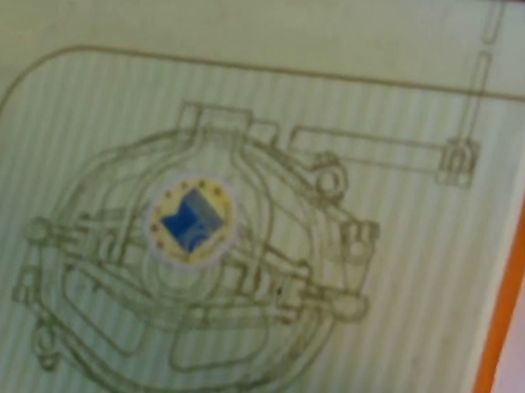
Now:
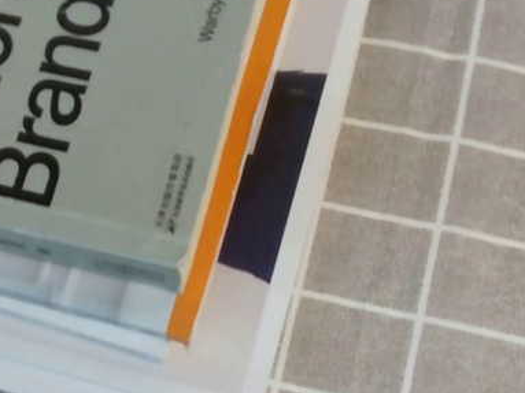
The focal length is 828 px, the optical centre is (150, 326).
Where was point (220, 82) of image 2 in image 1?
out of view
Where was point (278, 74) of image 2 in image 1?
out of view
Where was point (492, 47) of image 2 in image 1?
out of view
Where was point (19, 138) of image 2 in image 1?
out of view
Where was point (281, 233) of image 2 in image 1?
out of view
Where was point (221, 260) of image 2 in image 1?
out of view
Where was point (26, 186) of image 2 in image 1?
out of view
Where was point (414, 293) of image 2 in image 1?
out of view
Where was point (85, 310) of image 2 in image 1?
out of view
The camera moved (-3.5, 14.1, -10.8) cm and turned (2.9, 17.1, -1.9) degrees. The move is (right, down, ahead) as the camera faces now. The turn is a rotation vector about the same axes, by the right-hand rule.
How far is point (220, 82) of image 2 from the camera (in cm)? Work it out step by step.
Same point in image 1: out of view, so can't triangulate
Depth ≈ 25.7 cm
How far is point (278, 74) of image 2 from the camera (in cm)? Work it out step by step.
Same point in image 1: out of view, so can't triangulate
Depth ≈ 31.2 cm
